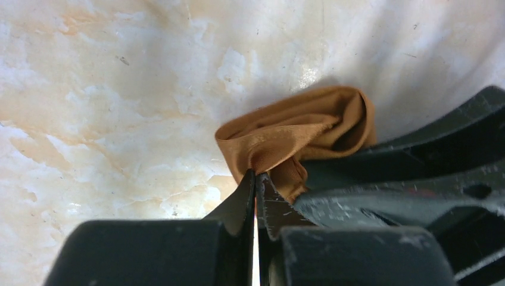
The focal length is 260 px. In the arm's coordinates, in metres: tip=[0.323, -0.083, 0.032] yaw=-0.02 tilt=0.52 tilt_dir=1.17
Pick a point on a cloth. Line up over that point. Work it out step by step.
Cloth: at (316, 125)
Going straight down, the gripper lands at: (251, 162)
Gap right in the image ≈ 0.032 m
Gap up in the image ≈ 0.030 m
Image right, in the arm's axes = (cos(yaw), sin(yaw)) = (cos(-0.02), sin(-0.02)) = (1.000, -0.020)
Image up, in the arm's axes = (-sin(yaw), cos(yaw)) = (0.020, 1.000)
Move = gap right × image right + gap up × image up = 0.032 × (1.000, -0.020) + 0.030 × (0.020, 1.000) = (0.033, 0.029) m
Goal = tip + move = (0.323, -0.083) + (0.033, 0.029) = (0.356, -0.054) m
Distance to move = √(0.033² + 0.029²) = 0.044 m
Already lined up (within 0.02 m)? 0.044 ≥ 0.02, so no
